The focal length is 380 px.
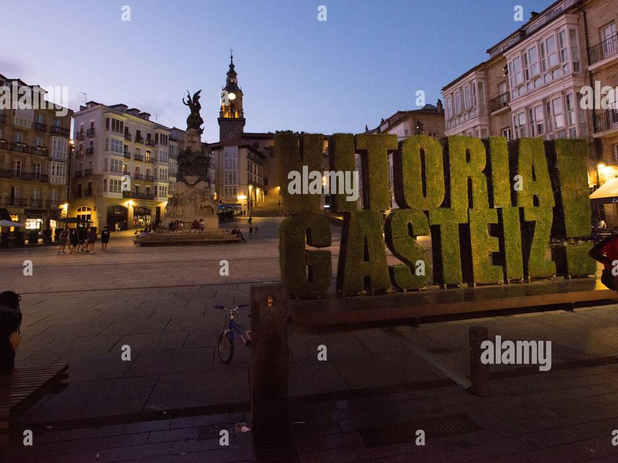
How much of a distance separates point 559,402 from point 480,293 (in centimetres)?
413

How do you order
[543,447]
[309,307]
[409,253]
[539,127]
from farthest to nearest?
[539,127] → [409,253] → [309,307] → [543,447]

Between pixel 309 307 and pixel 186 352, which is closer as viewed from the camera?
pixel 186 352

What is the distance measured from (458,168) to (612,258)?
4183 millimetres

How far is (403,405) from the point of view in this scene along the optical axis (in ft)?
13.7

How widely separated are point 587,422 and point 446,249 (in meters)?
5.60

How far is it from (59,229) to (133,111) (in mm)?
25098

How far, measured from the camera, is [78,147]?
55.3 meters

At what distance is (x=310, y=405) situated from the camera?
4.29m

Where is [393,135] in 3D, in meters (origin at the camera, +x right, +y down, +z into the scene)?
(1.95, -2.21, 8.49)

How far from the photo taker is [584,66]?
24468 millimetres

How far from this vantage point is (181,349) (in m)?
6.20

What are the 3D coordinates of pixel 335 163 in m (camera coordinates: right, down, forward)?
(0.61, -1.54, 8.42)

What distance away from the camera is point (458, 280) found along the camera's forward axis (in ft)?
29.6

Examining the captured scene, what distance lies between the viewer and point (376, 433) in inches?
142

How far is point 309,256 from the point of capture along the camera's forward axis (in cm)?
822

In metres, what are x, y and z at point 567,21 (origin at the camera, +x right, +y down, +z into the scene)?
(17.92, -14.50, 24.78)

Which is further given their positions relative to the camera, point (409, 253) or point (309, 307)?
point (409, 253)

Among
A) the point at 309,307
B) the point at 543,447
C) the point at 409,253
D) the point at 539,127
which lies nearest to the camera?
the point at 543,447

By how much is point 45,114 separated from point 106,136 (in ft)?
25.0

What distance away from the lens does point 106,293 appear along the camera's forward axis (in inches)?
426

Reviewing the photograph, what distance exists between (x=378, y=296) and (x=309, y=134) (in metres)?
3.93

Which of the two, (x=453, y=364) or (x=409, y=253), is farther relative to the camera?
(x=409, y=253)
